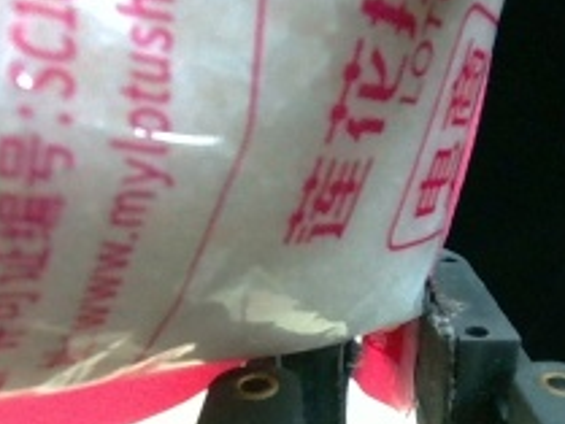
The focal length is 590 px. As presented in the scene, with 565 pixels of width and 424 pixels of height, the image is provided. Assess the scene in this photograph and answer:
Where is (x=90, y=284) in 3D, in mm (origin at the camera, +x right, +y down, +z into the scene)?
(-18, 7, 56)

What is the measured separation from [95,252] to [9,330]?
0.036ft

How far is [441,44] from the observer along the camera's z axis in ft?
0.20

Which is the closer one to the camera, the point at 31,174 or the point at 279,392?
the point at 31,174

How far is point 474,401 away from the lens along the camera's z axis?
7.5 cm

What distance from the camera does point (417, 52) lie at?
2.38 inches

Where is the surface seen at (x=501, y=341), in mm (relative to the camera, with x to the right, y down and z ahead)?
(28, 17, 73)

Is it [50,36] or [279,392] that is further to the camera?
[279,392]

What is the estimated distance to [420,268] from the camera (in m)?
0.08

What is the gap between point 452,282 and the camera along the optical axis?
0.301 ft

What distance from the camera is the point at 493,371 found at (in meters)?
0.07

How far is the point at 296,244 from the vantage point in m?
0.07

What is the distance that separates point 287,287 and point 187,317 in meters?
0.01

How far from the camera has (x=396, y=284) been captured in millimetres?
78

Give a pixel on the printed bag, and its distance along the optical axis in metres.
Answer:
(87, 130), 0.049 metres

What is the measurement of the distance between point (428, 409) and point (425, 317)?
14 millimetres

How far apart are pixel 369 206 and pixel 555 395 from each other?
3.2cm
